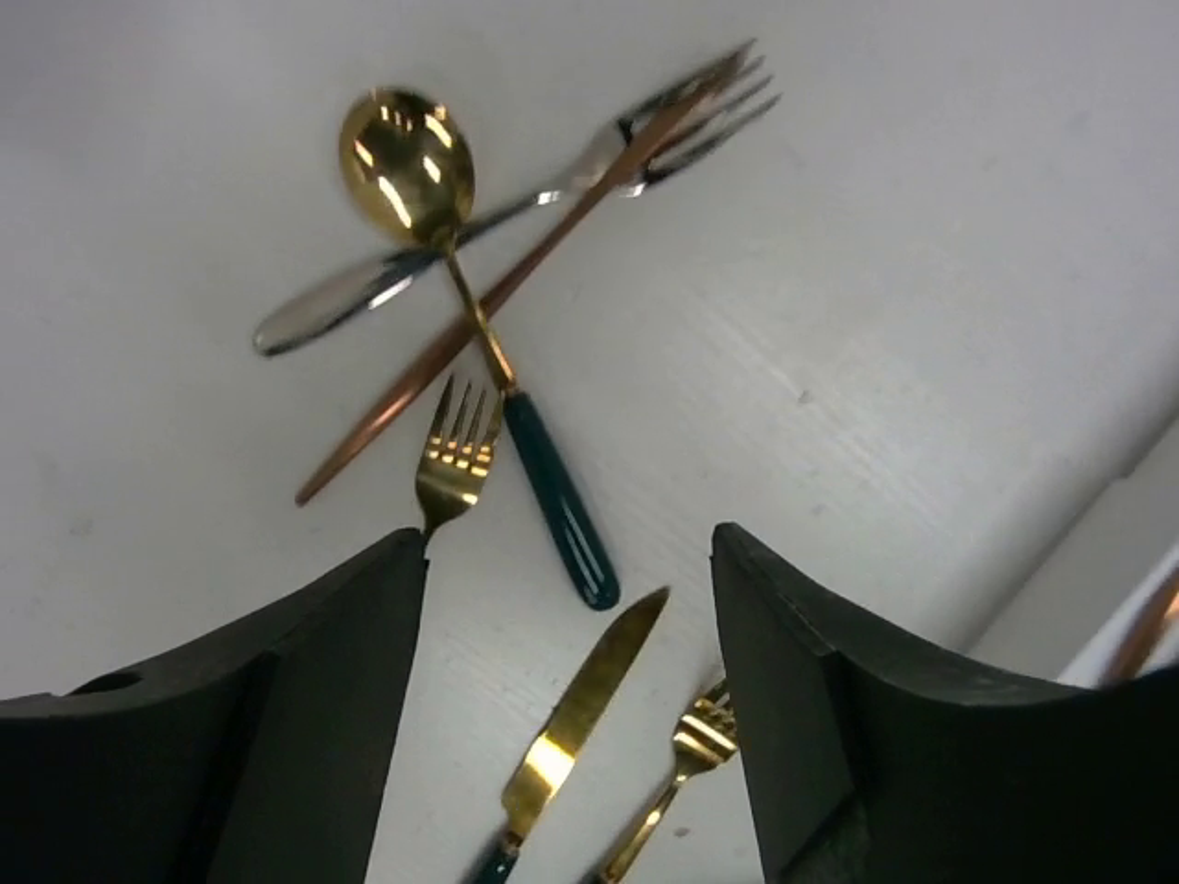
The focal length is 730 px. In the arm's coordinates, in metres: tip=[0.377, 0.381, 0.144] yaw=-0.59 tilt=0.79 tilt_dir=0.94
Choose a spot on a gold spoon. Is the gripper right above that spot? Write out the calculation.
Gold spoon: pixel (408, 164)
Going straight down, the gripper lands at: (569, 478)
Error right in the image ≈ -0.047 m
Error up in the image ≈ 0.099 m
Image right, in the arm's axes = (cos(yaw), sin(yaw)) = (cos(-0.59), sin(-0.59)) = (0.831, -0.556)
Image up, in the arm's axes = (-sin(yaw), cos(yaw)) = (0.556, 0.831)
Move = error right · image right + error up · image up = -0.047 · (0.831, -0.556) + 0.099 · (0.556, 0.831) = (0.016, 0.108) m
Goal = tip + move = (0.377, 0.381) + (0.016, 0.108) = (0.393, 0.489) m
Length of the move = √(0.016² + 0.108²) = 0.109 m
Lined up (within 0.02 m)? 0.109 ≥ 0.02, so no
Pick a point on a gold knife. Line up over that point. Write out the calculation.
Gold knife: pixel (573, 728)
Going straight down, the gripper lands at: (569, 478)
Error right in the image ≈ -0.001 m
Error up in the image ≈ -0.094 m
Image right, in the arm's axes = (cos(yaw), sin(yaw)) = (cos(-0.59), sin(-0.59)) = (0.831, -0.556)
Image up, in the arm's axes = (-sin(yaw), cos(yaw)) = (0.556, 0.831)
Move = error right · image right + error up · image up = -0.001 · (0.831, -0.556) + (-0.094) · (0.556, 0.831) = (-0.053, -0.078) m
Goal = tip + move = (0.377, 0.381) + (-0.053, -0.078) = (0.324, 0.303) m
Length of the move = √((-0.053)² + (-0.078)²) = 0.094 m
Lined up before moving (within 0.02 m)? 0.094 ≥ 0.02, so no
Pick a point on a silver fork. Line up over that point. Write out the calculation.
Silver fork: pixel (463, 229)
Going straight down, the gripper lands at: (569, 478)
Error right in the image ≈ -0.034 m
Error up in the image ≈ 0.085 m
Image right, in the arm's axes = (cos(yaw), sin(yaw)) = (cos(-0.59), sin(-0.59)) = (0.831, -0.556)
Image up, in the arm's axes = (-sin(yaw), cos(yaw)) = (0.556, 0.831)
Move = error right · image right + error up · image up = -0.034 · (0.831, -0.556) + 0.085 · (0.556, 0.831) = (0.019, 0.090) m
Goal = tip + move = (0.377, 0.381) + (0.019, 0.090) = (0.396, 0.471) m
Length of the move = √(0.019² + 0.090²) = 0.092 m
Lined up before moving (within 0.02 m)? 0.092 ≥ 0.02, so no
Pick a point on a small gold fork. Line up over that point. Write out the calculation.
Small gold fork: pixel (457, 452)
Going straight down, the gripper lands at: (569, 478)
Error right in the image ≈ -0.039 m
Error up in the image ≈ 0.010 m
Image right, in the arm's axes = (cos(yaw), sin(yaw)) = (cos(-0.59), sin(-0.59)) = (0.831, -0.556)
Image up, in the arm's axes = (-sin(yaw), cos(yaw)) = (0.556, 0.831)
Move = error right · image right + error up · image up = -0.039 · (0.831, -0.556) + 0.010 · (0.556, 0.831) = (-0.027, 0.030) m
Goal = tip + move = (0.377, 0.381) + (-0.027, 0.030) = (0.350, 0.411) m
Length of the move = √((-0.027)² + 0.030²) = 0.040 m
Lined up before moving (within 0.02 m)? 0.040 ≥ 0.02, so no
